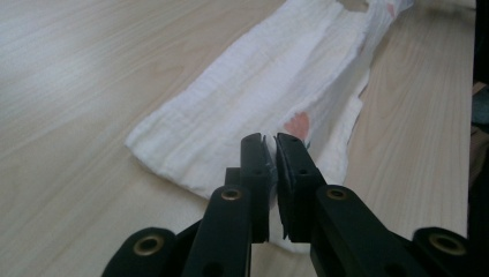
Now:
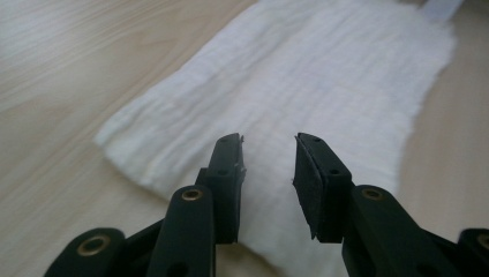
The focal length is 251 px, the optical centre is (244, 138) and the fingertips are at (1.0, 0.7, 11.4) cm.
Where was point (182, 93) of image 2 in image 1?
[189, 106]
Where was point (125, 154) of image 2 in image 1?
[147, 151]
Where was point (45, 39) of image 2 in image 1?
[84, 73]
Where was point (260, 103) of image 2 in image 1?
[251, 110]
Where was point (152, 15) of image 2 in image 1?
[164, 48]
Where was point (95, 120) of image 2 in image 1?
[123, 131]
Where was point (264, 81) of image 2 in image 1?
[254, 93]
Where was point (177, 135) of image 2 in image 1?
[185, 137]
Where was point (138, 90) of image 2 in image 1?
[155, 105]
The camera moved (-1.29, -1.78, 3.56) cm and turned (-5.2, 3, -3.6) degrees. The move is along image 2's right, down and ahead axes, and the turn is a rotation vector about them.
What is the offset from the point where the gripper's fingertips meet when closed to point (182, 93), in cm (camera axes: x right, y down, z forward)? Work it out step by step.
In image 1: (189, 106)
Lens distortion: small
Without the rotation = (189, 106) rotated by (5.2, -3, 3.6) degrees = (177, 78)
Shift in y = 78 - 93 = -15 px
Pixels from centre = 78 - 138 = -60 px
Depth = (focal length * move down - pixels from centre * move ahead) / shift = (251 * (-1.78) - (-60) * 3.56) / (-15) = (-446.78 - (-213.6)) / (-15) = -233.18 / (-15) = 15.5 cm
Right of the camera = (x - centre x) * depth / focal length = (182 - 244) * 15.5 / 251 = -3.8 cm
Down from the camera = (y - centre y) * depth / focal length = (93 - 138) * 15.5 / 251 = -2.8 cm
From the fingertips = (right, down, depth) - fingertips = (-3.8, -2.8, 15.5) - (1.0, 0.7, 11.4) = (-4.8, -3.5, 4.1) cm
Would closing now pinch that exact spot? no
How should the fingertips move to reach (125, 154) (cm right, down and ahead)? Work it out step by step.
In image 1: (147, 151)
Lens distortion: small
Without the rotation = (147, 151) rotated by (5.2, -3, 3.6) degrees = (132, 122)
Shift in y = 122 - 154 = -32 px
Pixels from centre = 122 - 138 = -16 px
Depth = (focal length * move down - pixels from centre * move ahead) / shift = (251 * (-1.78) - (-16) * 3.56) / (-32) = (-446.78 - (-56.96)) / (-32) = -389.82 / (-32) = 12.2 cm
Right of the camera = (x - centre x) * depth / focal length = (125 - 244) * 12.2 / 251 = -5.8 cm
Down from the camera = (y - centre y) * depth / focal length = (154 - 138) * 12.2 / 251 = 0.8 cm
From the fingertips = (right, down, depth) - fingertips = (-5.8, 0.8, 12.2) - (1.0, 0.7, 11.4) = (-6.8, 0.1, 0.8) cm
Would closing now pinch that exact spot? no
